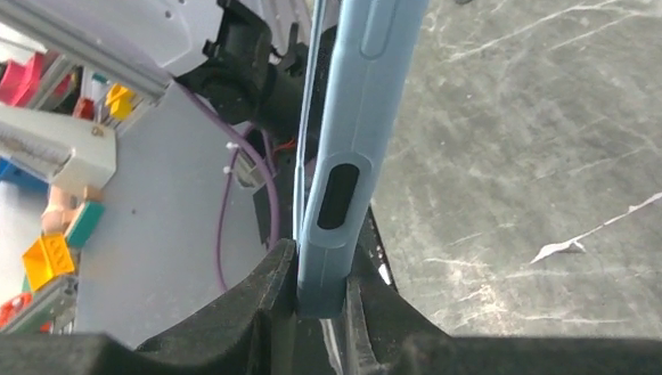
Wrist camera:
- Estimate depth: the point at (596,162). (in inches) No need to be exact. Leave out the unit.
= 13
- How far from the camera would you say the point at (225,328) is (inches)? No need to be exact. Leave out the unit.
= 3
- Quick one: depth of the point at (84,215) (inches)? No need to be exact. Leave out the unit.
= 31
